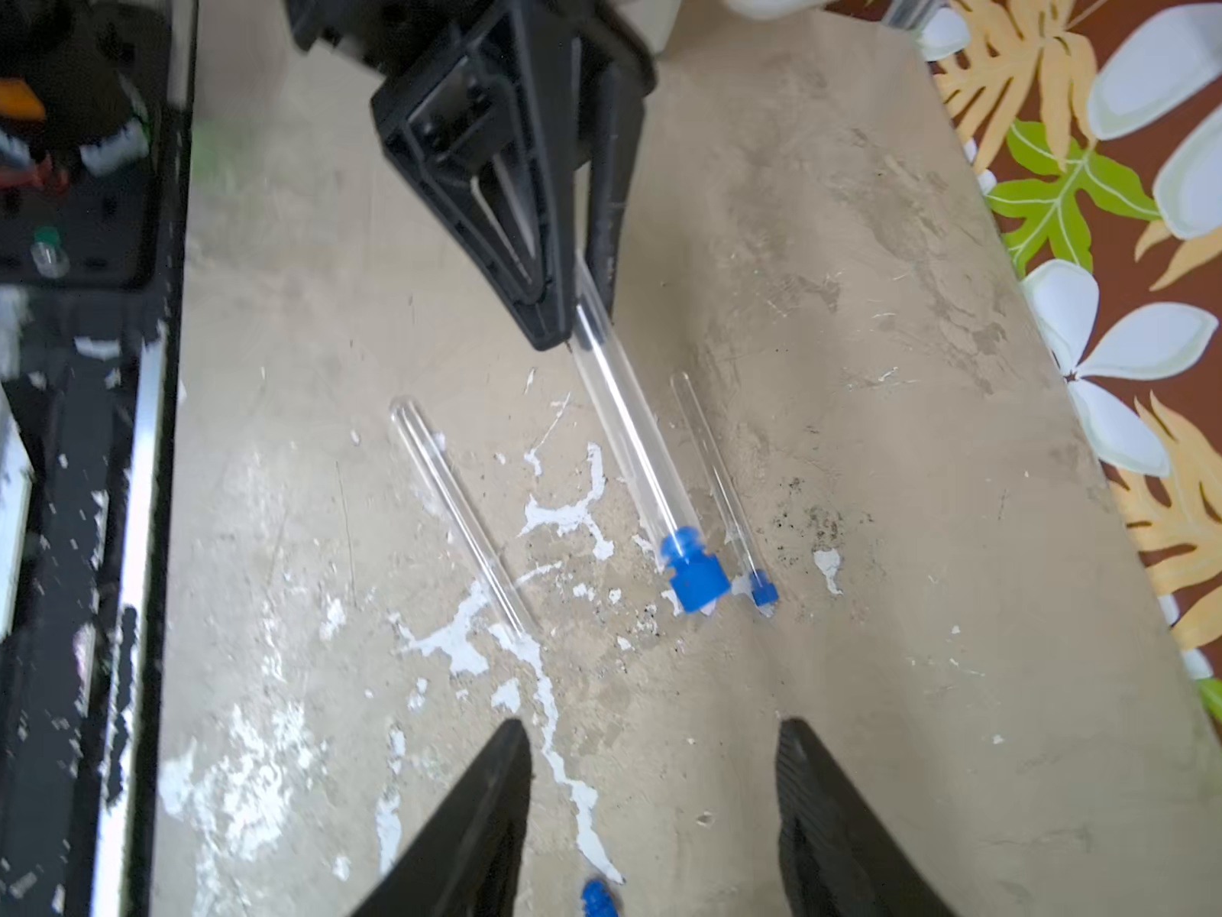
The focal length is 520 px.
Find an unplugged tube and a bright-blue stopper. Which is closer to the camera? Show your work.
Unplugged tube: at (461, 516), depth ≈ 30.3 cm
Bright-blue stopper: at (688, 574), depth ≈ 14.2 cm
Compare the depths: 14.2 < 30.3
Closer to the camera: bright-blue stopper
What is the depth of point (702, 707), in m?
0.310
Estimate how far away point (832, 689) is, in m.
0.337
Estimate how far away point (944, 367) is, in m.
0.463
